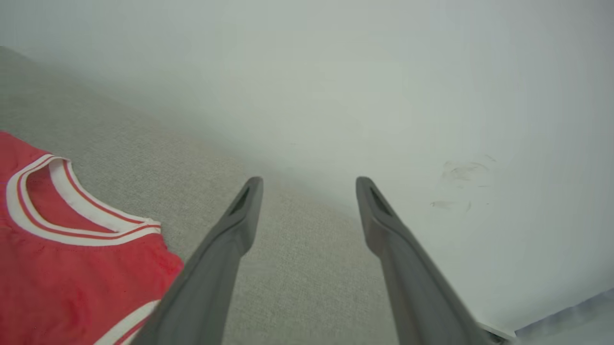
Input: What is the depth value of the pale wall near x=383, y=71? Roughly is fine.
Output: 44 cm.
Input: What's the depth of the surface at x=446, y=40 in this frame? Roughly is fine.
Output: 39 cm.
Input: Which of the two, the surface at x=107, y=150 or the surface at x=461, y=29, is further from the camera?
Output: The surface at x=461, y=29.
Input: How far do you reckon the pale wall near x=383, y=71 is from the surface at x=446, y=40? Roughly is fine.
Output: 11 cm.
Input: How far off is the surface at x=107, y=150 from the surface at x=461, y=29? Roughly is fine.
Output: 57 cm.
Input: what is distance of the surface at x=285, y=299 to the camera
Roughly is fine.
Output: 25 cm.
